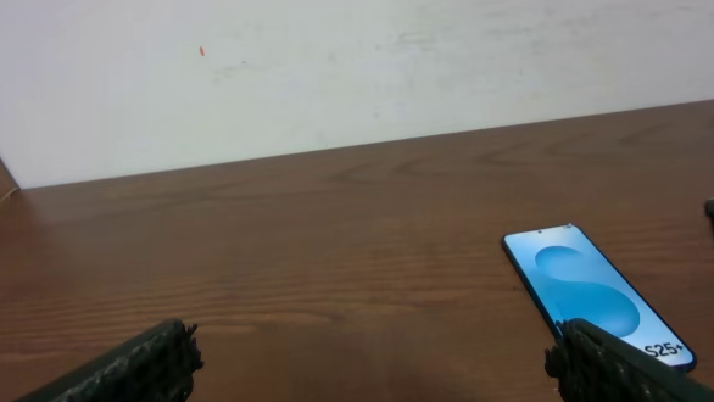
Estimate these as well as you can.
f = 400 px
**Question:** Estimate depth: the surface at x=685, y=34. Answer in inches. Tell me briefly.
**Answer:** Looks like 21.9in.

**Question:** So how far away from us is the surface at x=306, y=379 in this picture? Answer in inches. Tell me briefly.
**Answer:** 11.0in from the camera.

**Question:** Measure how far the surface at x=658, y=216 and the surface at x=306, y=379 are from each other. Answer in inches. Tell me briefly.
**Answer:** I'd say 14.4in.

**Question:** Which one is less deep in the scene, the surface at x=55, y=308 or the surface at x=681, y=277? Tell me briefly.
**Answer:** The closer one is the surface at x=681, y=277.

**Question:** Find the distance between the surface at x=681, y=277 and the surface at x=685, y=34. Answer in inches. Tell me briefly.
**Answer:** 17.6in

**Question:** Range to the surface at x=134, y=280? Answer in inches. Tell me briefly.
**Answer:** About 15.9in.

